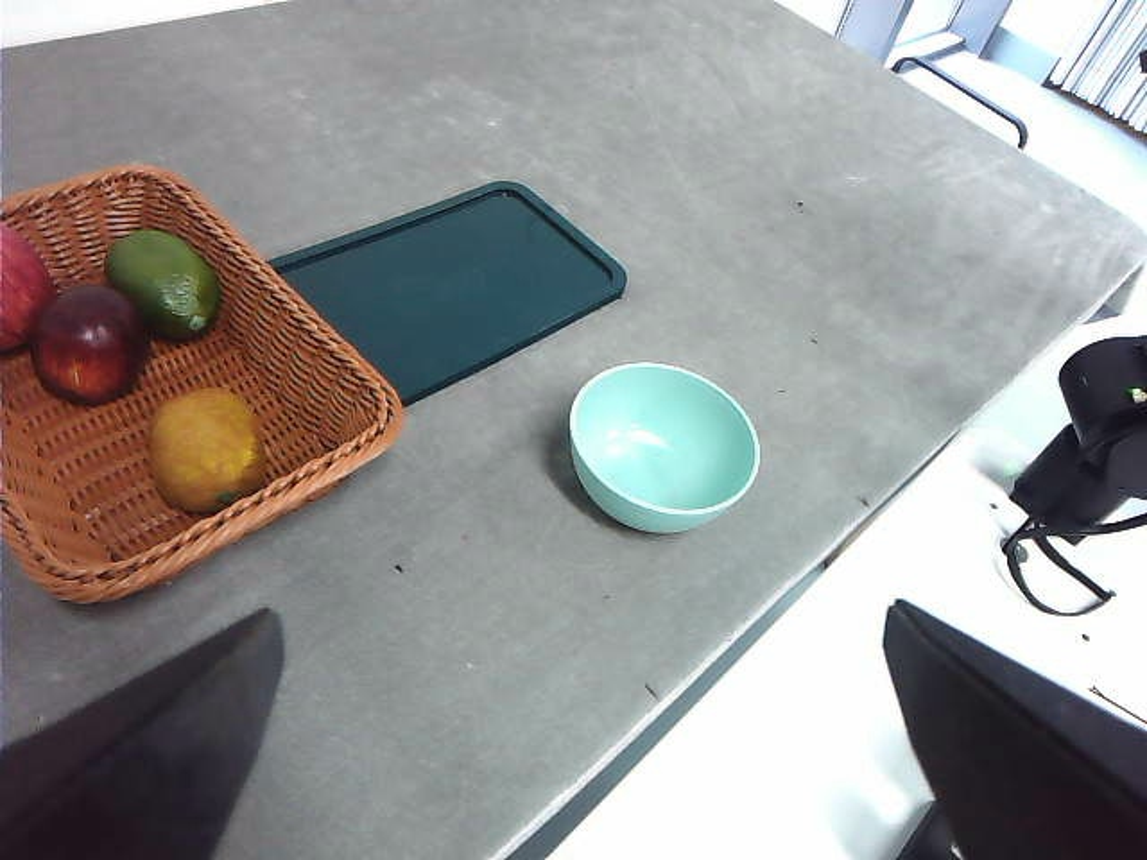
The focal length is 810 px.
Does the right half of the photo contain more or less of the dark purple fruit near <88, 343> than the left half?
less
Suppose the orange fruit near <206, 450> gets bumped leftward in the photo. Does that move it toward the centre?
no
